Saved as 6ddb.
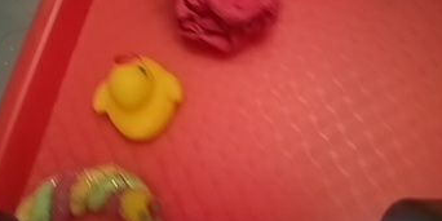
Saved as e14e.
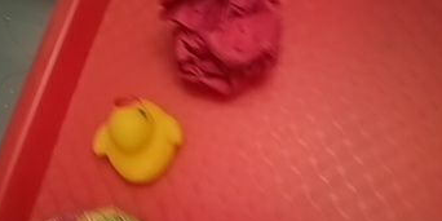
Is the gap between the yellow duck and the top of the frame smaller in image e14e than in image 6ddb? No
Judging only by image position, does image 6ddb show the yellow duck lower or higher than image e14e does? Higher
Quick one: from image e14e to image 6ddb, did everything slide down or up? Up
